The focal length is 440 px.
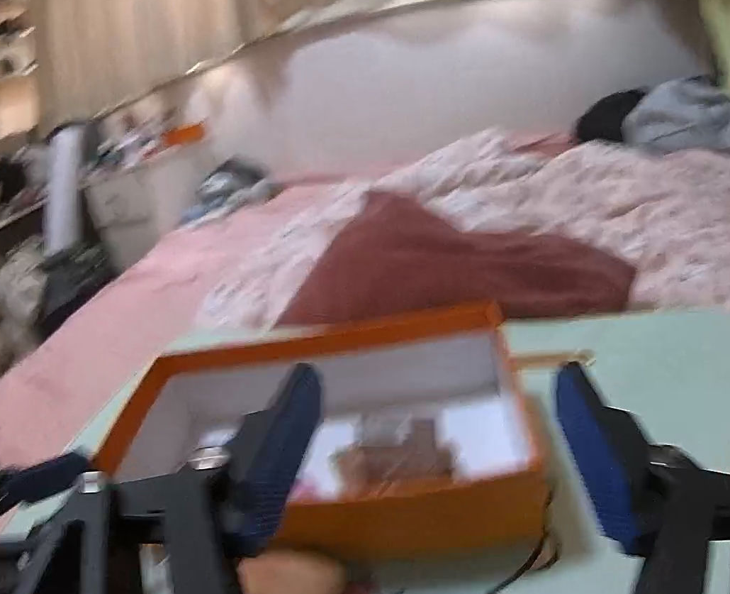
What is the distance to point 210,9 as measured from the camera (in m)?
1.29

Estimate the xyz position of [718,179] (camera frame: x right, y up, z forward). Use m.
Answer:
(0.748, 0.242, 0.680)

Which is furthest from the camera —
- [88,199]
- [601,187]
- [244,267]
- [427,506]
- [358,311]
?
[88,199]

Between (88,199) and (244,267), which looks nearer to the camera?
(244,267)

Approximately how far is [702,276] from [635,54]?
0.92 meters

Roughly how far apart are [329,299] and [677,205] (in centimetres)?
65.5

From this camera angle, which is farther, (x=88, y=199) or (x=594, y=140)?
(x=88, y=199)

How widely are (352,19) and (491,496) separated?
1.48 metres

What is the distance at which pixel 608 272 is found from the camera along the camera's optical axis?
0.41 metres

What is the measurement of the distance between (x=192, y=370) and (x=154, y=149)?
4.790ft

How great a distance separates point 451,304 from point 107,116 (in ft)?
7.18

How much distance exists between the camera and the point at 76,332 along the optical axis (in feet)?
3.14

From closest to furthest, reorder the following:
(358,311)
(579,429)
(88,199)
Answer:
(579,429) < (358,311) < (88,199)

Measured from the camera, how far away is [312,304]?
445 millimetres

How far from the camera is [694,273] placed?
508mm

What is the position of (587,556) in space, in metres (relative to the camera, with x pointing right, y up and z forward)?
(0.100, -0.130, 0.164)

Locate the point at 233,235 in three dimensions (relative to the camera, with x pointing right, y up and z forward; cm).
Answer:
(-41.6, 18.2, 131.6)

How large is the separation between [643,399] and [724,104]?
100.4 cm

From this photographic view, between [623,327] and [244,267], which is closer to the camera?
[623,327]

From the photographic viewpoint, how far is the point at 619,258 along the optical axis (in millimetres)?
456

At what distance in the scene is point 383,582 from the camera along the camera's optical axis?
0.611 ft

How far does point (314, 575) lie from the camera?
0.17 metres

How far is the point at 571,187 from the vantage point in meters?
0.84
